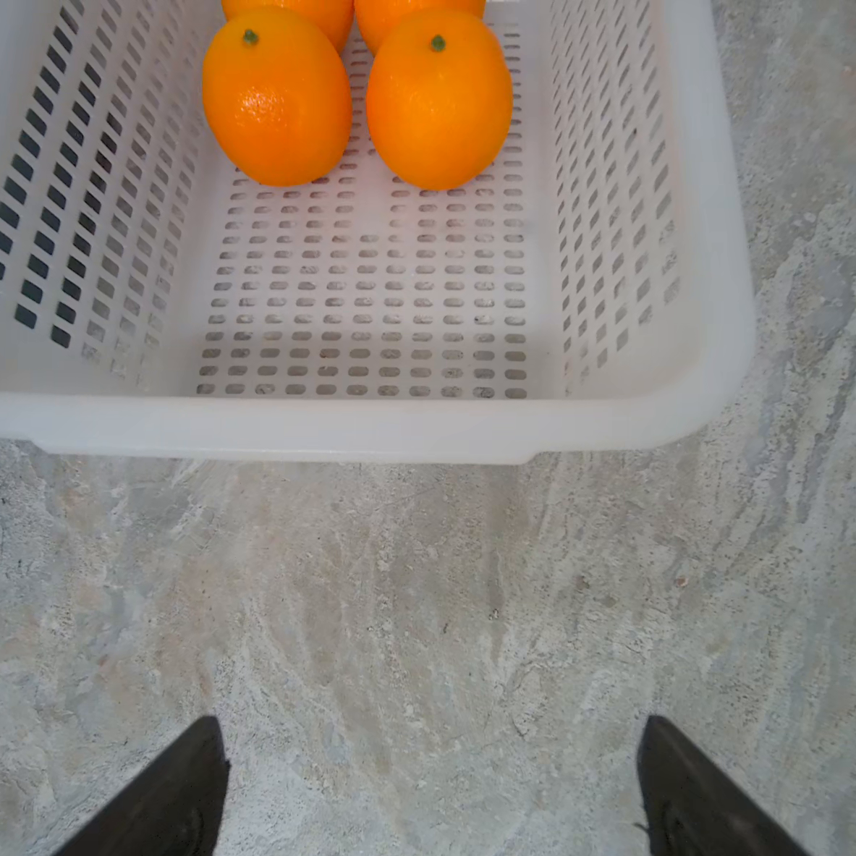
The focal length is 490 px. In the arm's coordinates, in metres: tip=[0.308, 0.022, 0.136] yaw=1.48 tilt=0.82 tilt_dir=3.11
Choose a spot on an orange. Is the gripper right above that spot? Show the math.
Orange: pixel (279, 110)
Going straight down, the gripper lands at: (444, 690)
Gap right in the image ~ -0.077 m
Gap up in the image ~ 0.245 m
Image right, in the arm's axes = (cos(yaw), sin(yaw)) = (cos(1.48), sin(1.48)) = (0.091, 0.996)
Image up, in the arm's axes = (-sin(yaw), cos(yaw)) = (-0.996, 0.091)
Move = gap right * image right + gap up * image up = -0.077 * (0.091, 0.996) + 0.245 * (-0.996, 0.091) = (-0.251, -0.054) m
Goal = tip + move = (0.308, 0.022) + (-0.251, -0.054) = (0.057, -0.032) m
Distance to move = sqrt((-0.251)**2 + (-0.054)**2) = 0.257 m
Lined up (within 0.02 m)? 0.257 >= 0.02, so no
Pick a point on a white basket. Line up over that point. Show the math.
White basket: pixel (129, 302)
Going straight down, the gripper lands at: (444, 690)
Gap right in the image ~ -0.148 m
Gap up in the image ~ 0.160 m
Image right, in the arm's axes = (cos(yaw), sin(yaw)) = (cos(1.48), sin(1.48)) = (0.091, 0.996)
Image up, in the arm's axes = (-sin(yaw), cos(yaw)) = (-0.996, 0.091)
Move = gap right * image right + gap up * image up = -0.148 * (0.091, 0.996) + 0.160 * (-0.996, 0.091) = (-0.173, -0.133) m
Goal = tip + move = (0.308, 0.022) + (-0.173, -0.133) = (0.135, -0.111) m
Distance to move = sqrt((-0.173)**2 + (-0.133)**2) = 0.218 m
Lined up before moving (within 0.02 m)? 0.218 >= 0.02, so no
